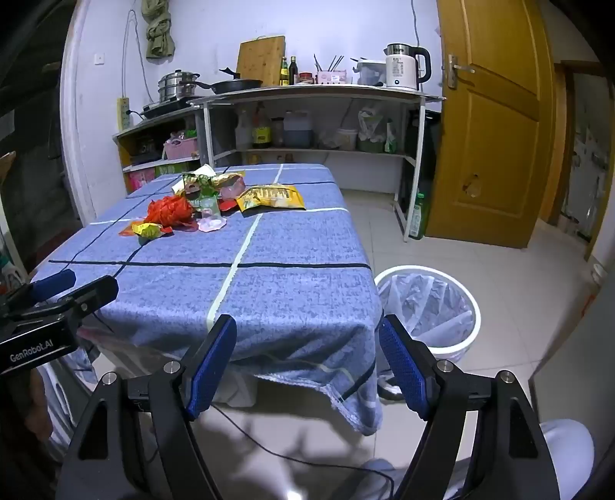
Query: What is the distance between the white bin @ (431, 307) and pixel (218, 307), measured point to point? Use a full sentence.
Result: Measured point to point, the white bin @ (431, 307) and pixel (218, 307) are 0.491 m apart.
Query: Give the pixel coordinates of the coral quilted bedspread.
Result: I don't see the coral quilted bedspread anywhere in the frame.
